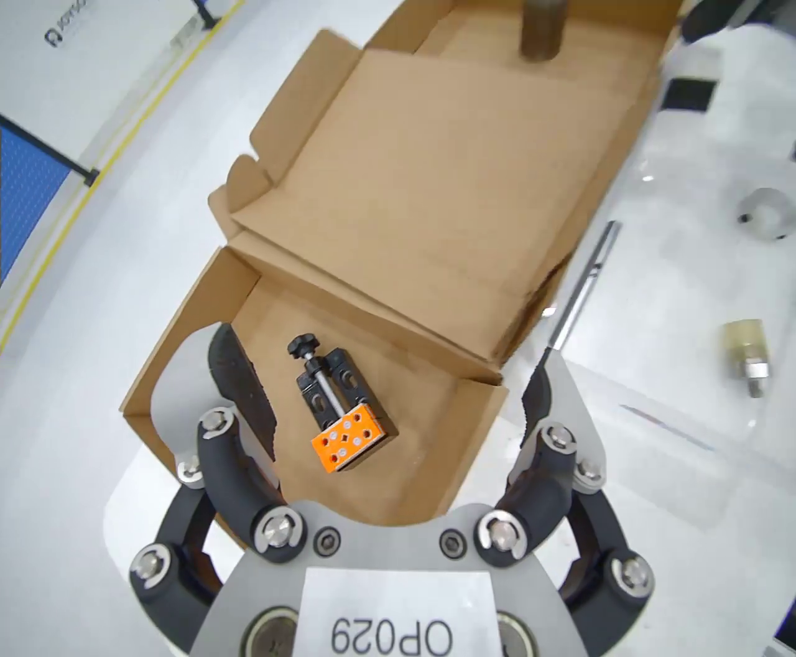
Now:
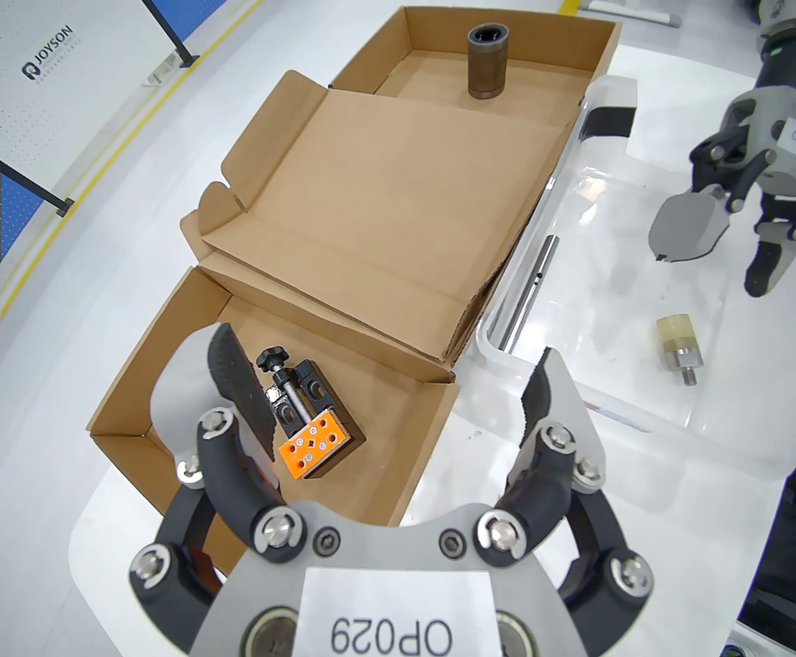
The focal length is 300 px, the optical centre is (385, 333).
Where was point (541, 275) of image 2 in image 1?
[599, 266]
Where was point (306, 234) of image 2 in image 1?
[339, 214]
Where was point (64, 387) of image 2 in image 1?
[97, 355]
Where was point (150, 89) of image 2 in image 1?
[172, 54]
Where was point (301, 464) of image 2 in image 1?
[334, 458]
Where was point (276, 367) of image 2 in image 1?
[308, 354]
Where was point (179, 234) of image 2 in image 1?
[207, 211]
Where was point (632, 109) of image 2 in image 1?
[713, 82]
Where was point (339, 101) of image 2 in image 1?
[377, 62]
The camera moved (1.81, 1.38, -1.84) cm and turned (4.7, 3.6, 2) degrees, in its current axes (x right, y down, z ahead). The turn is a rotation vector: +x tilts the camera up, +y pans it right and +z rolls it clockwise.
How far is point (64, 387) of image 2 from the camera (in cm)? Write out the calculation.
Match in image 1: (97, 355)
Lens distortion: too large to triangulate
Estimated depth ≈ 131.9 cm
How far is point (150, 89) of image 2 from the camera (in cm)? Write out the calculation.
Match in image 1: (172, 54)
Lens distortion: too large to triangulate
Estimated depth ≈ 200.5 cm
